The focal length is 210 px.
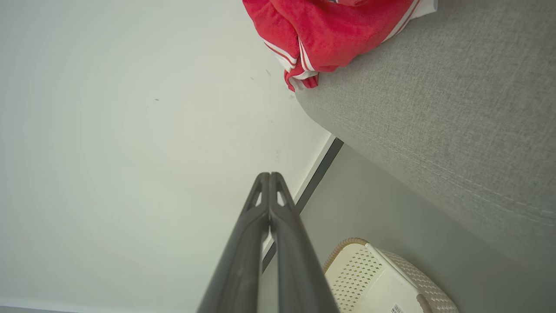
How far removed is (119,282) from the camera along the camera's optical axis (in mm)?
833

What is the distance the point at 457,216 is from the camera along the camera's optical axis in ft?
0.583

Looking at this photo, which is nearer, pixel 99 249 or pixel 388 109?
pixel 388 109

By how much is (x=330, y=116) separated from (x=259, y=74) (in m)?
0.330

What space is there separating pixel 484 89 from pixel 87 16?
0.684 metres

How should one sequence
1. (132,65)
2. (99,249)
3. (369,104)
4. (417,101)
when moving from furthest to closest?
1. (99,249)
2. (132,65)
3. (369,104)
4. (417,101)

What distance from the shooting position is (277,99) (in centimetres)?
60.4

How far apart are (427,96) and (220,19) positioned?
511 mm

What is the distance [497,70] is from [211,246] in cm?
89.0

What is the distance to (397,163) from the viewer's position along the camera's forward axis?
0.704 feet

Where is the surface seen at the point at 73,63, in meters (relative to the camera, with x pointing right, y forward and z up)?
(-0.474, 0.460, 0.257)

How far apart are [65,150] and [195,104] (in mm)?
377

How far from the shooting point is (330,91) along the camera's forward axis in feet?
0.974

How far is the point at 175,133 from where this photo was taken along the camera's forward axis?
23.41 inches

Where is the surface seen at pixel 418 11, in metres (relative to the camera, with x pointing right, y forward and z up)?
(0.122, 0.173, 0.140)

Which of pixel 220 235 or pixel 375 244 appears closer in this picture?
pixel 375 244

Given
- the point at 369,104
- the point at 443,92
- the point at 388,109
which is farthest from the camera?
the point at 369,104

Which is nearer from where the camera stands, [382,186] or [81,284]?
[382,186]

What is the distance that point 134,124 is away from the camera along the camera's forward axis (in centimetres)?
56.0

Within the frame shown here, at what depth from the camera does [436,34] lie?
0.513 feet

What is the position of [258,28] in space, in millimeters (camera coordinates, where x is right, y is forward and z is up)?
(-25, 264, 186)

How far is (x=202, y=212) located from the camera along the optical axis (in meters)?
0.747

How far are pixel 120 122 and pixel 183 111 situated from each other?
168 millimetres
